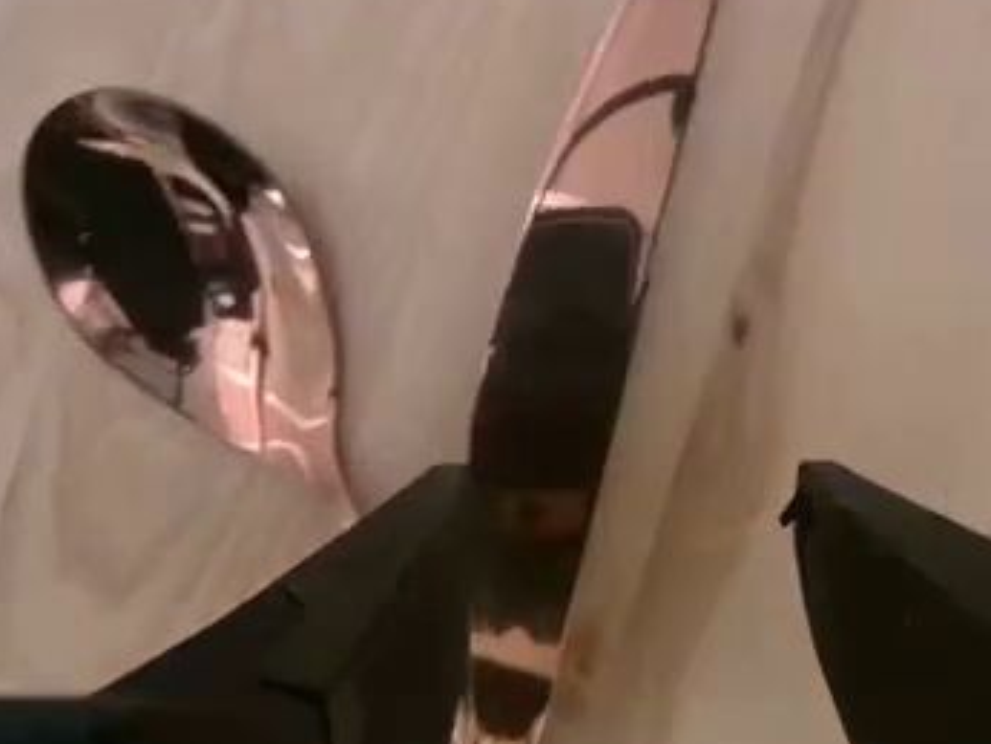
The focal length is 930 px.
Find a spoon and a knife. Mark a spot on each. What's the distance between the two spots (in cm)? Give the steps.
Spoon: at (176, 268), depth ≈ 12.9 cm
Knife: at (575, 311), depth ≈ 12.7 cm
Offset in the image plane ≈ 5.6 cm
Depth offset = 12.9 - 12.7 = 0.2 cm
Total distance = √(offset in the image plane² + depth offset²) = √(5.6² + 0.2²) = 5.6 cm
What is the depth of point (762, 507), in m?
0.138
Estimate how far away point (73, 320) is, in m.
0.129
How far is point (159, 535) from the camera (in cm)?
13.7
